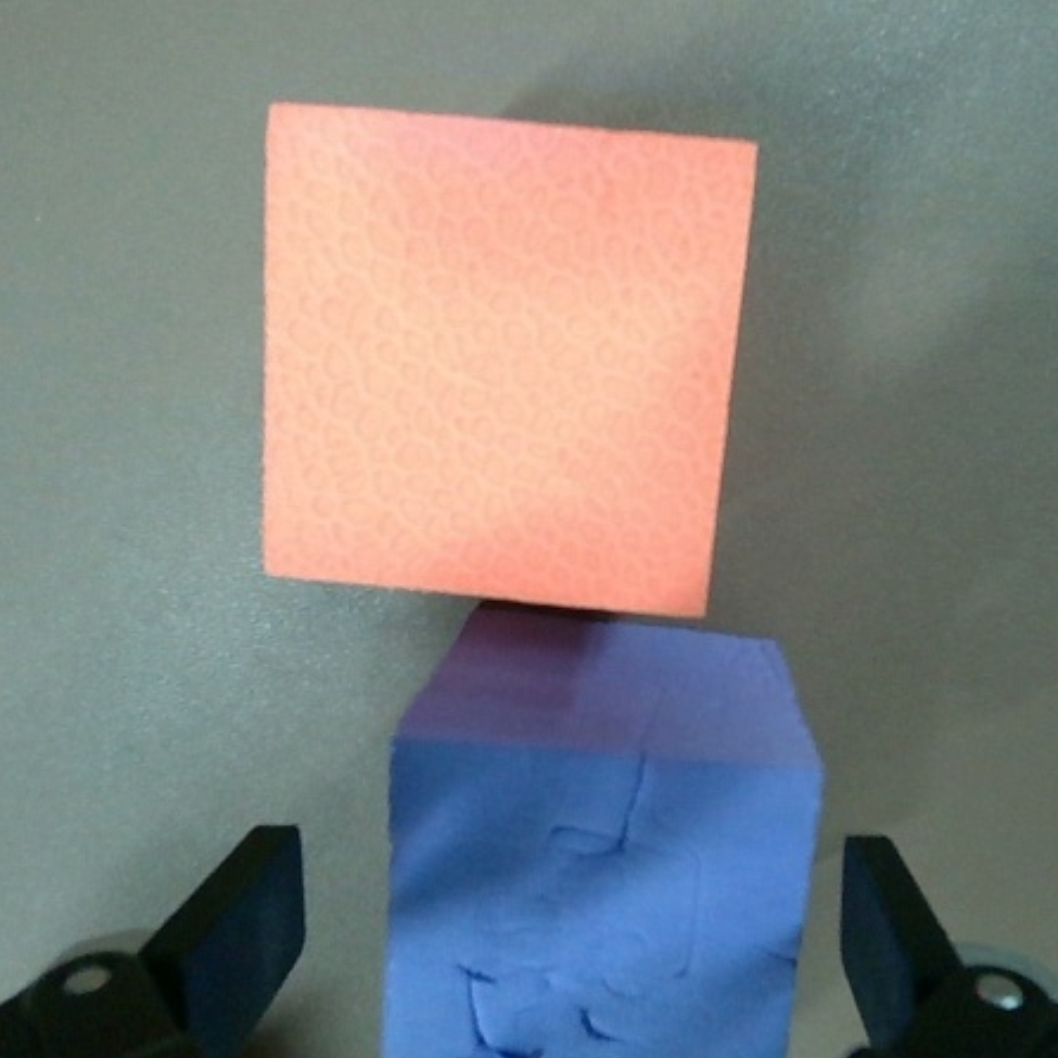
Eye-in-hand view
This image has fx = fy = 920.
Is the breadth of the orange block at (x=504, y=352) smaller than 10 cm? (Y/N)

Y

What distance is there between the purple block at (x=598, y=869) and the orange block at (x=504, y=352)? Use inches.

2.9 in

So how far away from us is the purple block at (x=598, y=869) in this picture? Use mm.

132 mm

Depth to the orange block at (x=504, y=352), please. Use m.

0.116 m

